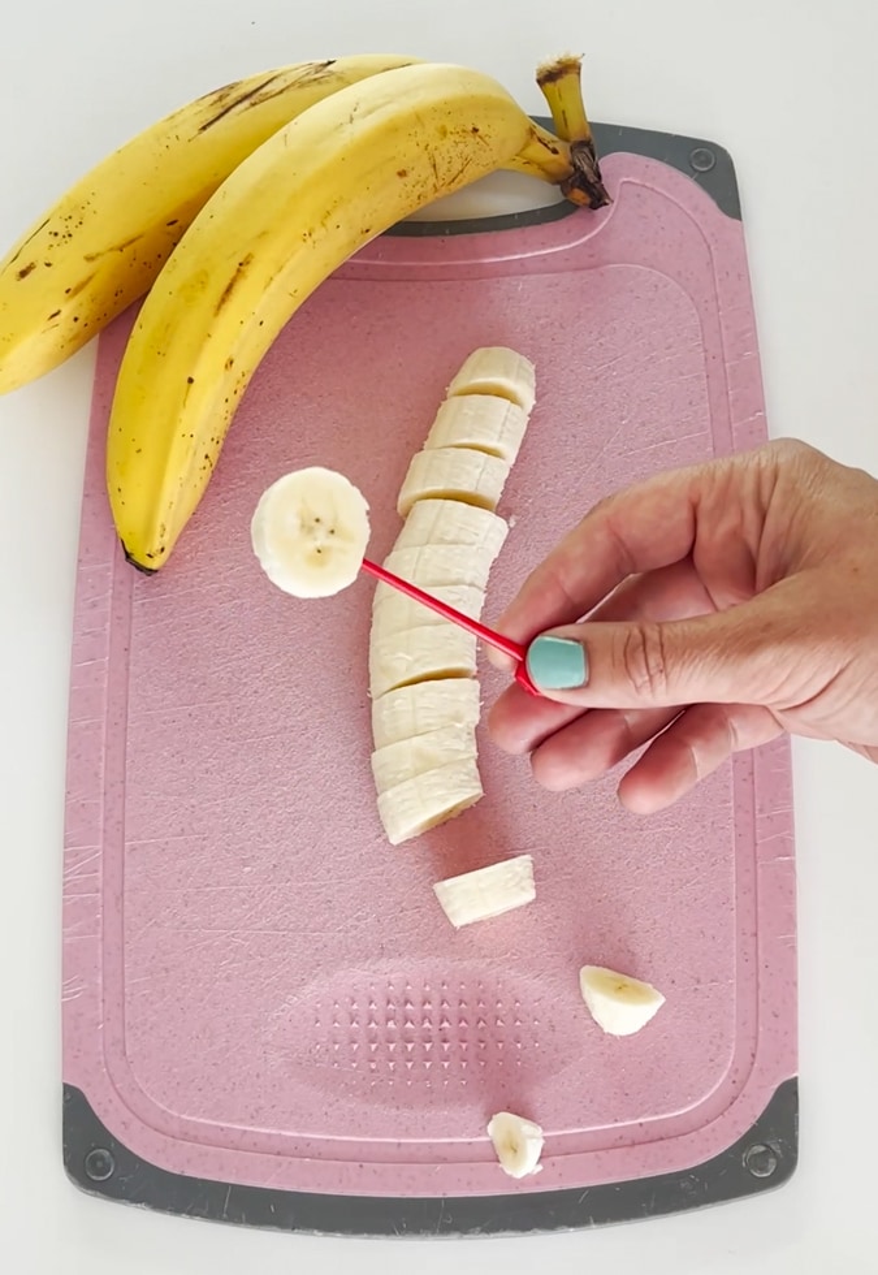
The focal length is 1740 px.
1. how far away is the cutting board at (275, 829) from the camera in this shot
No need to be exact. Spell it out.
twenty-one inches
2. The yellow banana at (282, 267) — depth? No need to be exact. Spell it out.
twenty inches
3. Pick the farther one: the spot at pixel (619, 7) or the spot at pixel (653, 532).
the spot at pixel (619, 7)
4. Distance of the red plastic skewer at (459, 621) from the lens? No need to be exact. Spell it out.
seventeen inches
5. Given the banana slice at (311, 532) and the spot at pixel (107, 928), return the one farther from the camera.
the spot at pixel (107, 928)
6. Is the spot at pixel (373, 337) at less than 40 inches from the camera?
yes
